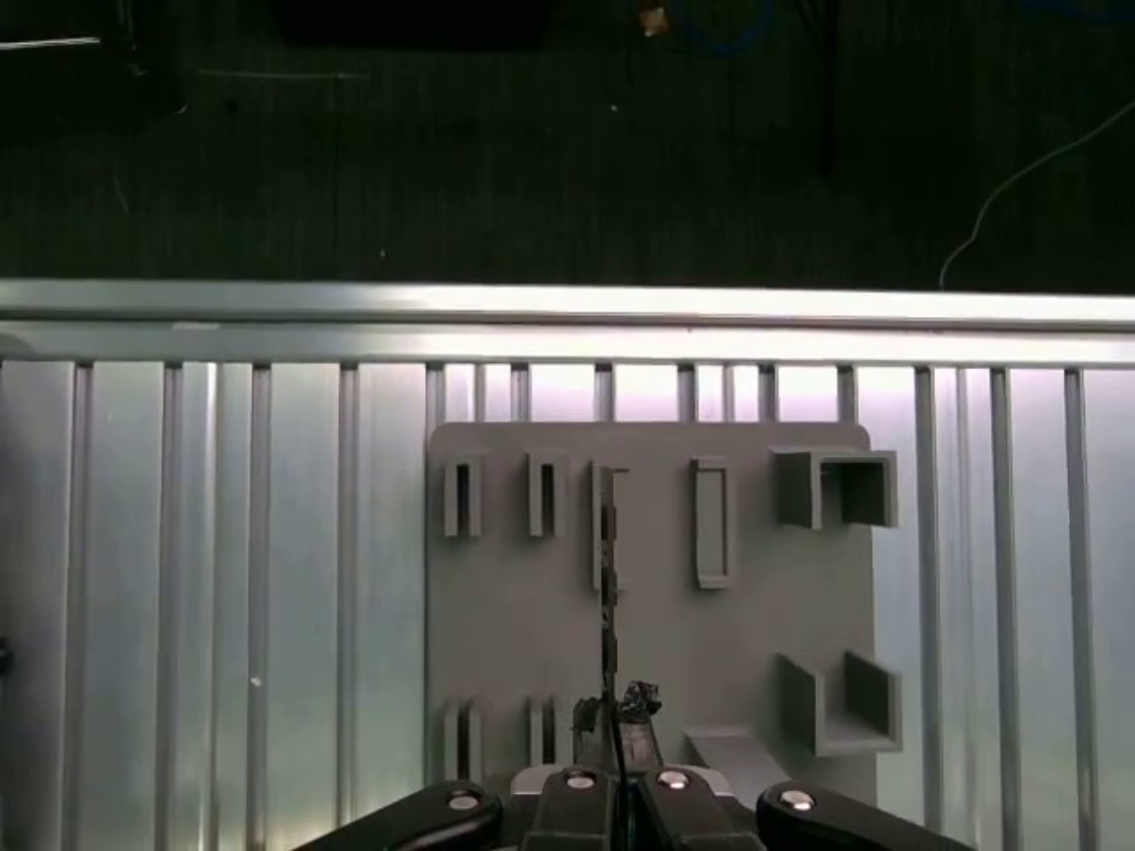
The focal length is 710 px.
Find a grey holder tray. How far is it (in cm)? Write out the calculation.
Pixel: (742, 548)
Edge pixels: (428, 614), (871, 614)
Size in pixels = 871 − 428 = 443 px
Actual size ≈ 20.7 cm
Distance = focal length × actual size / size in pixels = 710 × 20.7 / 443 = 33.2 cm
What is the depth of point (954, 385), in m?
0.347
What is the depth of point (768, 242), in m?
1.188
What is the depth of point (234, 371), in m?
0.322
